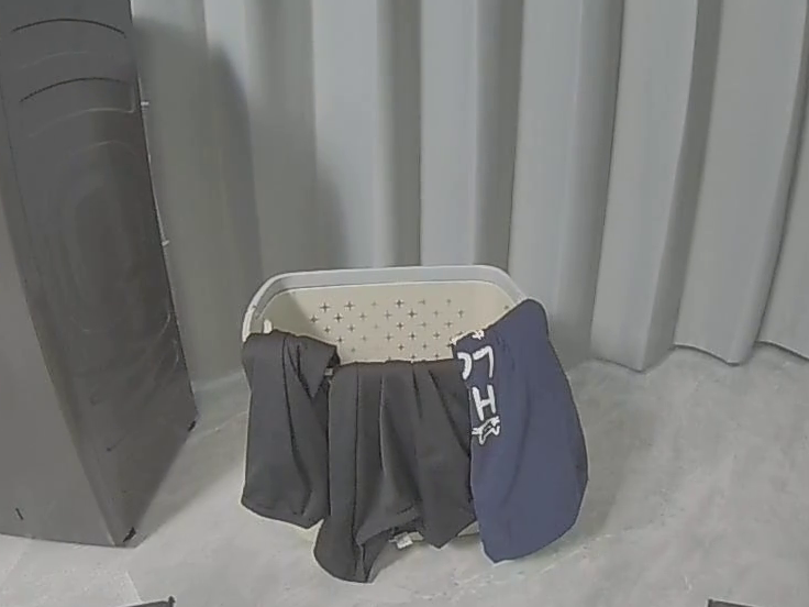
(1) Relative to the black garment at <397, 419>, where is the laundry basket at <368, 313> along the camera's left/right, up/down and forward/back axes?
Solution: left by 5.7 cm, up by 13.2 cm and forward by 23.3 cm
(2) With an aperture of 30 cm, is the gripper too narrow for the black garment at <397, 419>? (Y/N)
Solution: N
